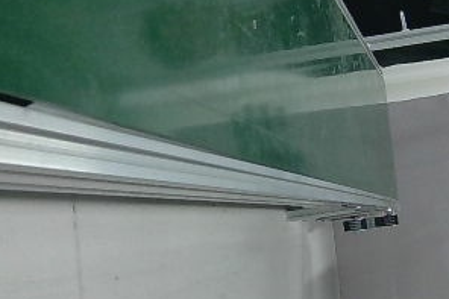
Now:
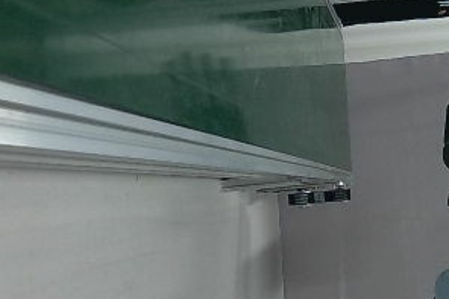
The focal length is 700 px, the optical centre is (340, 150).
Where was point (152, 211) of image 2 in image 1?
[236, 238]
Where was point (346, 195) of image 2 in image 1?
[394, 220]
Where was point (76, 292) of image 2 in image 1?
out of view
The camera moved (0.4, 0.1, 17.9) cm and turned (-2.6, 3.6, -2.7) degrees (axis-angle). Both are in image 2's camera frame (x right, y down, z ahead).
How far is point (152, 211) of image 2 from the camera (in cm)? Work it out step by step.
Same point in image 1: (236, 238)
Lens distortion: small
With the camera's turn undone = (236, 238) rotated by (2.6, -3.6, 2.7) degrees = (188, 201)
Shift in x = 188 - 152 = 36 px
Pixels from centre = 188 - 340 = -152 px
Depth = (focal length * move right - pixels from centre * move ahead) / shift = (700 * 0.4 - (-152) * 17.9) / 36 = (280 - (-2720.8)) / 36 = 3000.8 / 36 = 83.4 cm
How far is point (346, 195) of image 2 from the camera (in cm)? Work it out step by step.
Same point in image 1: (394, 220)
Lens distortion: small
With the camera's turn undone = (394, 220) rotated by (2.6, -3.6, 2.7) degrees = (347, 189)
Shift in y = 189 - 195 = -6 px, too small to triangulate
Estimated depth ~ 130.3 cm
